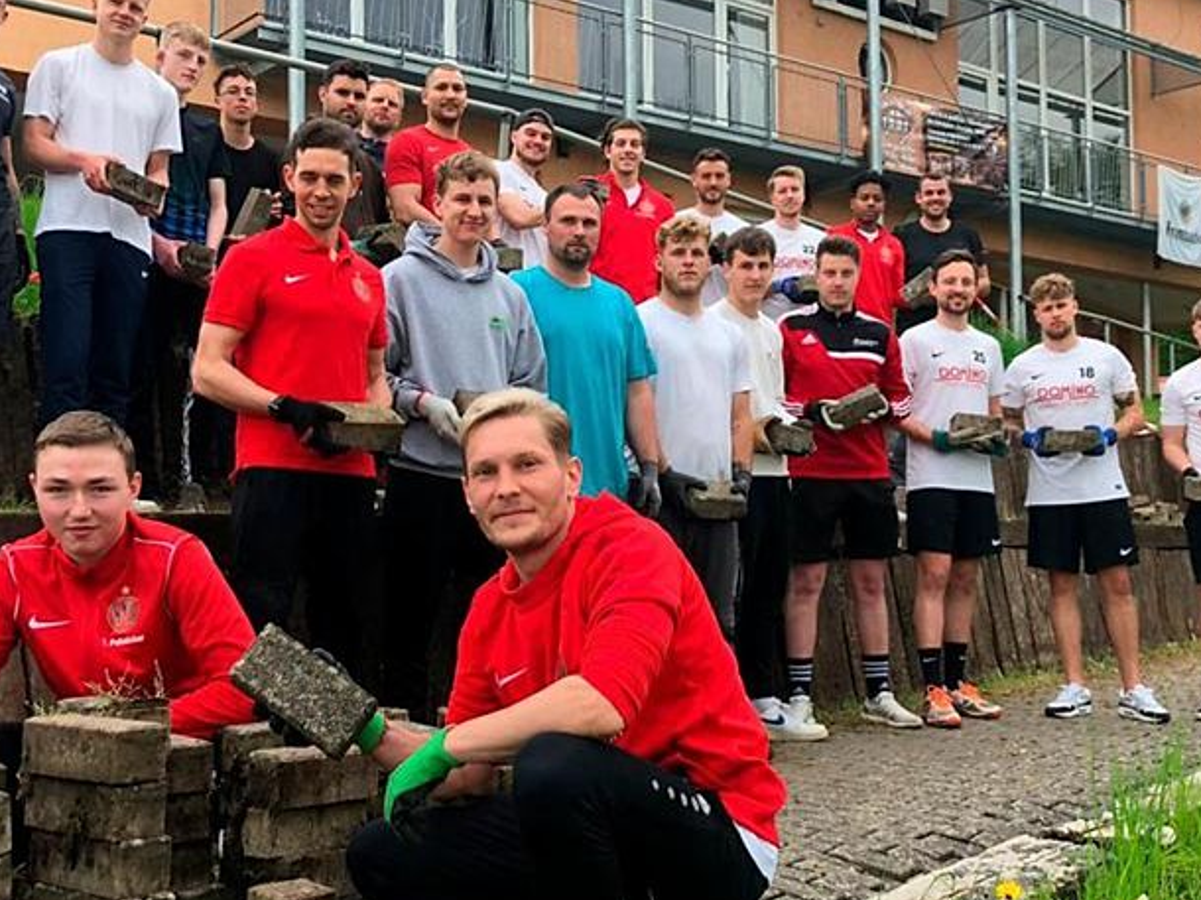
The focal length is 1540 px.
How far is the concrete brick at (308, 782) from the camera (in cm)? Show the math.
Edge pixels: (238, 778), (378, 778)
Physical size: about 30.3 cm
Apparent size = 378 - 238 = 140 px
Depth = focal length * physical size / apparent size = 1540 * 30.3 / 140 = 333.3 cm
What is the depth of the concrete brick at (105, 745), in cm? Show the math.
Edge pixels: (22, 742), (168, 757)
Physical size: about 29.3 cm
Apparent size = sqrt((168 - 22)^2 + (757 - 742)^2) = 147 px
Depth = focal length * physical size / apparent size = 1540 * 29.3 / 147 = 307.0 cm
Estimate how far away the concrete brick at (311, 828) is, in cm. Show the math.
Edge pixels: (239, 826), (366, 818)
Physical size: about 27.4 cm
Apparent size = sqrt((366 - 239)^2 + (826 - 818)^2) = 127 px
Depth = focal length * physical size / apparent size = 1540 * 27.4 / 127 = 332.3 cm
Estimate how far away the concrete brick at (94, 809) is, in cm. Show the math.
Edge pixels: (22, 807), (166, 813)
Physical size: about 29.1 cm
Apparent size = sqrt((166 - 22)^2 + (813 - 807)^2) = 144 px
Depth = focal length * physical size / apparent size = 1540 * 29.1 / 144 = 311.2 cm
